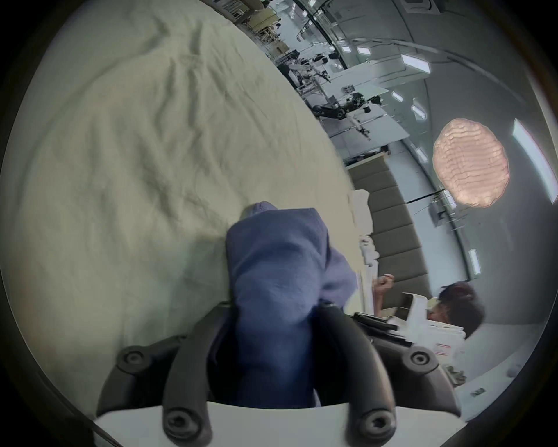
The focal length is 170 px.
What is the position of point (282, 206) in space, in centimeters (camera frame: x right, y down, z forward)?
(0.4, -2.0, 19.5)

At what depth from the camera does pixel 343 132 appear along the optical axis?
3161mm

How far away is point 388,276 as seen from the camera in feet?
2.251

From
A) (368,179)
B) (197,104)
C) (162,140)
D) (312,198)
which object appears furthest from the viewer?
(368,179)

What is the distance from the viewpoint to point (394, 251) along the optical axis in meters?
0.852

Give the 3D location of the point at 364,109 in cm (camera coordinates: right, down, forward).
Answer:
(134.1, -180.5, 197.6)

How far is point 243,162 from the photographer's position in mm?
155

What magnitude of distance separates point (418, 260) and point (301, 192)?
3.168ft

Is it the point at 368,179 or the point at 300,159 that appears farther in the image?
the point at 368,179

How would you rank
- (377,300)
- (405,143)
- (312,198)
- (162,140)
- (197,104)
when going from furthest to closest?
1. (405,143)
2. (377,300)
3. (312,198)
4. (197,104)
5. (162,140)

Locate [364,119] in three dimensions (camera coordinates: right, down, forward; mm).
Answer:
(1910, -2368, 2923)

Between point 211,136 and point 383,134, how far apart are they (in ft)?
11.406

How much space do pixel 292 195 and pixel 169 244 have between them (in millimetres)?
178

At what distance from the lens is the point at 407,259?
784 millimetres

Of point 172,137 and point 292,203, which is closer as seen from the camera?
point 172,137

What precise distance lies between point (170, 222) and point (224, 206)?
46 millimetres

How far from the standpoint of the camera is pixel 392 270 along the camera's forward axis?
2.690 feet

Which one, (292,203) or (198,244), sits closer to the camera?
(198,244)

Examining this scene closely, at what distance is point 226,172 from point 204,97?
0.313ft

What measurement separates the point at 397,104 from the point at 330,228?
9959 mm

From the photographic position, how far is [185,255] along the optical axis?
81 mm

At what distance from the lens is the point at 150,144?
76 millimetres

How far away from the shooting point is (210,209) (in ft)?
0.350
